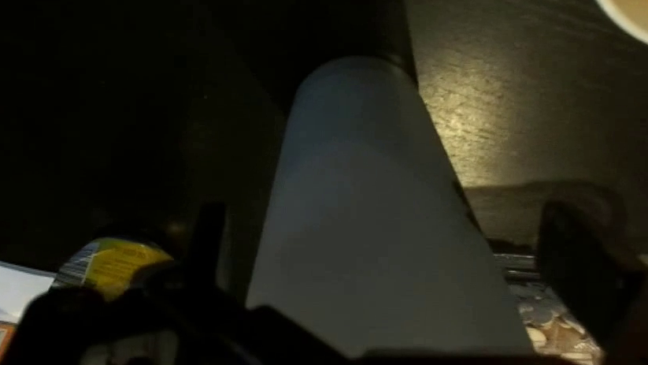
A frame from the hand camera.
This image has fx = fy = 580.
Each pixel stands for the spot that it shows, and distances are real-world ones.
What's the straight distance from point (271, 68) over to point (268, 141)?
Answer:
0.042 meters.
From where this photo was taken, how far away is point (56, 177)?
Answer:
0.303 meters.
Camera-to-point (15, 178) range?
Answer:
0.303 meters.
Distance of point (612, 103) from the lens?
Answer:
0.274 meters.
